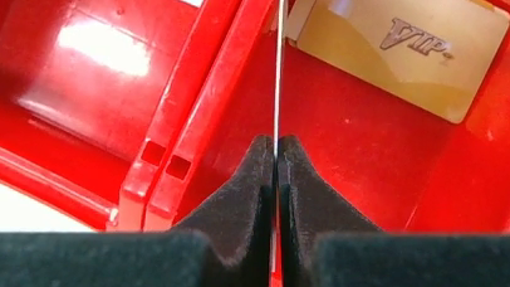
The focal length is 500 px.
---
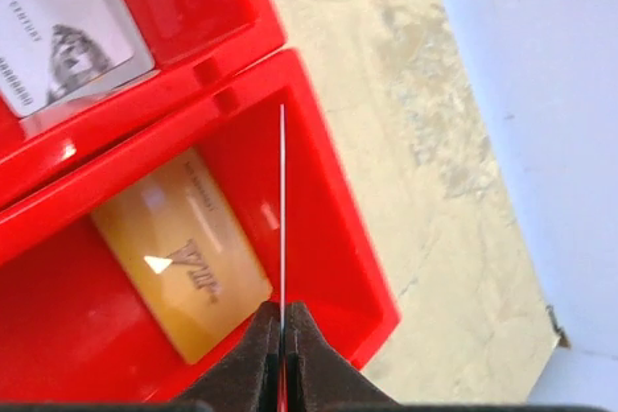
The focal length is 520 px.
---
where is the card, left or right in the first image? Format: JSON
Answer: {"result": "right"}
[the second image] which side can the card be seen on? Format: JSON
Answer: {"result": "left"}
